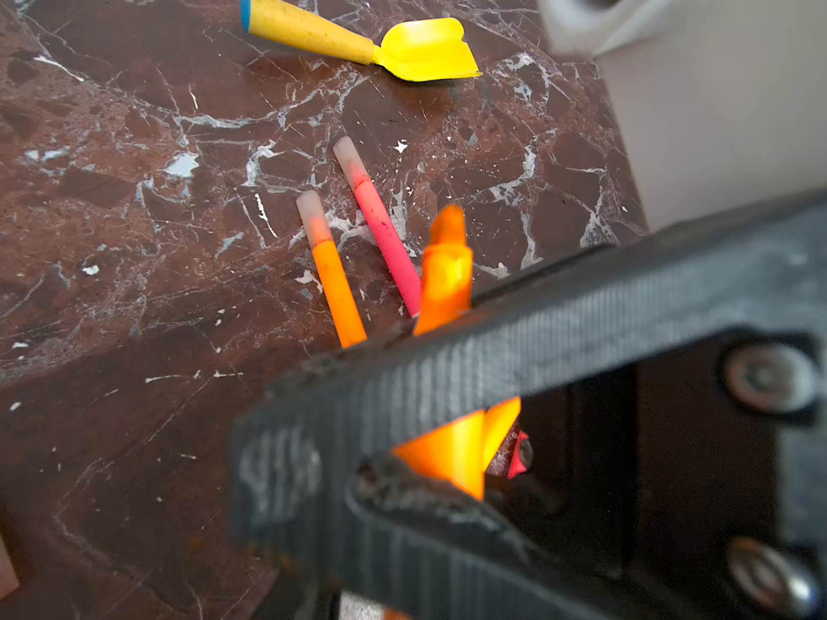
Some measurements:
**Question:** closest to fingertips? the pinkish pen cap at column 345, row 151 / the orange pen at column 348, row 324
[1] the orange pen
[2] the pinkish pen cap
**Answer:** 1

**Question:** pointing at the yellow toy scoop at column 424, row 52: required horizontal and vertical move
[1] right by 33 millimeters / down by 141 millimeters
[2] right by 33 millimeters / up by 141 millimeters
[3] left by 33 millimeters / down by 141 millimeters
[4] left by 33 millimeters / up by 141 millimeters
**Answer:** 2

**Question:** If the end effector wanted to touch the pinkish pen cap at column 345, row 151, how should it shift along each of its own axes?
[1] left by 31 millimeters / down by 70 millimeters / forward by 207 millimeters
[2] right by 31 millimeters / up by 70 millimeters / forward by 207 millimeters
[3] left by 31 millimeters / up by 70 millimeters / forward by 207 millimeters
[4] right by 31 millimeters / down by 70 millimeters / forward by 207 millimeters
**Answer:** 3

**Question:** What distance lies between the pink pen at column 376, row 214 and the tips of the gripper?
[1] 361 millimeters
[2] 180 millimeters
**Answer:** 2

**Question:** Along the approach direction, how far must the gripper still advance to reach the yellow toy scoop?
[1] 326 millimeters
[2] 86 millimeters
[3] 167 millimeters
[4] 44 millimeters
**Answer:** 1

